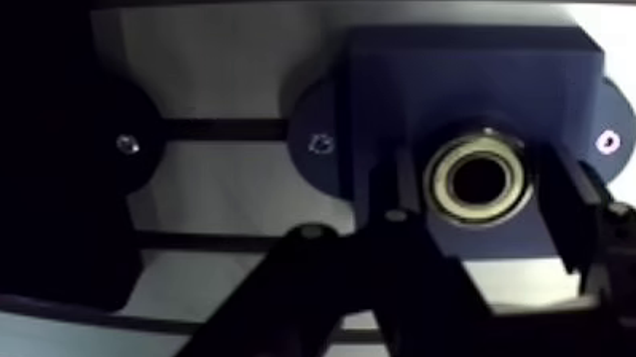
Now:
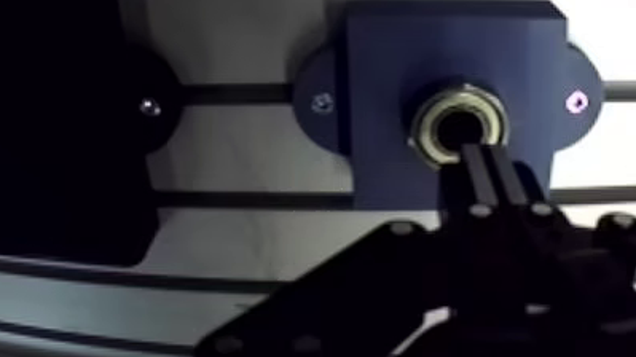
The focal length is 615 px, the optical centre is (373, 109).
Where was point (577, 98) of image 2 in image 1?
[608, 137]
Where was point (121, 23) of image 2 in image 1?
[95, 49]
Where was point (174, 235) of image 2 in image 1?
[160, 277]
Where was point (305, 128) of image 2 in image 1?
[302, 169]
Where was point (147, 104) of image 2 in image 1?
[124, 140]
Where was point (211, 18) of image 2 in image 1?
[194, 45]
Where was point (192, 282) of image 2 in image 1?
[180, 325]
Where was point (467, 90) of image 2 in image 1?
[489, 134]
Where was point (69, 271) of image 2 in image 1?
[49, 309]
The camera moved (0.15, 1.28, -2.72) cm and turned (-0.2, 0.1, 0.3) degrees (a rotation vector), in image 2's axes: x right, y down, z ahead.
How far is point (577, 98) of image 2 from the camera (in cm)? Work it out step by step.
Match in image 1: (608, 137)
Lens distortion: too large to triangulate
Depth by eye ≈ 22.6 cm
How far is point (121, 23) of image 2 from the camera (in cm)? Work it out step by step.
Match in image 1: (95, 49)
Lens distortion: too large to triangulate
Depth by eye ≈ 22.4 cm
